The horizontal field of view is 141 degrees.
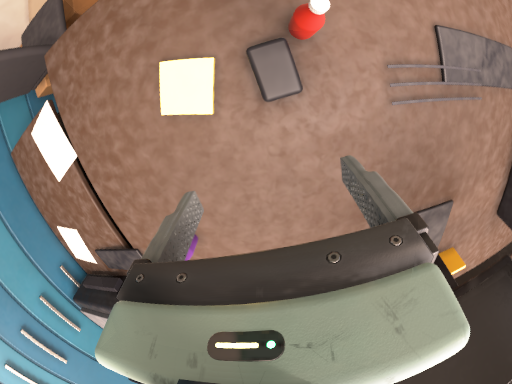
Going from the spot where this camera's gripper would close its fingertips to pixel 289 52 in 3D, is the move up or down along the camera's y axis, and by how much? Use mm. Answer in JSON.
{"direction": "up", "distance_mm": 277}

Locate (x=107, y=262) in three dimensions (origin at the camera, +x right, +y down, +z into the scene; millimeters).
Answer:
(-724, 344, 792)

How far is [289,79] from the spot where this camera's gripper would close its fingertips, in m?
0.325

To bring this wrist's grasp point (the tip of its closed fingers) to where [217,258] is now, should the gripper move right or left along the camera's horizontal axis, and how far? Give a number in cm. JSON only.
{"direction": "left", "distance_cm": 2.2}

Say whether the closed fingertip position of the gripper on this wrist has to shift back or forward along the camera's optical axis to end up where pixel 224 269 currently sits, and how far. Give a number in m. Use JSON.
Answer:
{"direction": "back", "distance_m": 0.089}

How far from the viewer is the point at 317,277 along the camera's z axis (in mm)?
52

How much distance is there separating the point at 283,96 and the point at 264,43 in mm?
121

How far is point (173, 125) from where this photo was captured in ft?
1.513

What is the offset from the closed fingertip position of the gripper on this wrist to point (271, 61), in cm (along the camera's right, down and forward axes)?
(2.3, -25.8, 20.8)

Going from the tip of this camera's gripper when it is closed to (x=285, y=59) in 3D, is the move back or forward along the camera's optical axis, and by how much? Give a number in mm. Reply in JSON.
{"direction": "forward", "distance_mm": 205}

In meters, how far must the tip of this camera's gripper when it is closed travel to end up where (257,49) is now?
0.342

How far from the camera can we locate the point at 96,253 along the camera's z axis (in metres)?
0.771

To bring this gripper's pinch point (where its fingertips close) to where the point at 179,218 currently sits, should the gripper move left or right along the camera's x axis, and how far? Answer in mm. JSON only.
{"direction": "left", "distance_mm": 58}

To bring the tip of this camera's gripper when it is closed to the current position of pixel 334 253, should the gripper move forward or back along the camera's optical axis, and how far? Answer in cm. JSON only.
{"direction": "back", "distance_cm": 9.6}

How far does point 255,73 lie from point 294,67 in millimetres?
81

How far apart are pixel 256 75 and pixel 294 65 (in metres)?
0.081

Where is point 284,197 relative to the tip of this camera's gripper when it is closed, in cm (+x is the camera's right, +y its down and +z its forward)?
(6.8, 2.0, 40.2)

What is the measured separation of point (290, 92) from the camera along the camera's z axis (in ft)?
1.291

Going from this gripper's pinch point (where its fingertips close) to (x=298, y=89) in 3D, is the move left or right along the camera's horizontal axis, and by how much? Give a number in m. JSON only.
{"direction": "right", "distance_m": 0.079}

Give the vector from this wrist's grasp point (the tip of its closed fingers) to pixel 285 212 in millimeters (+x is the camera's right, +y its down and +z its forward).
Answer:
(74, 63, 427)
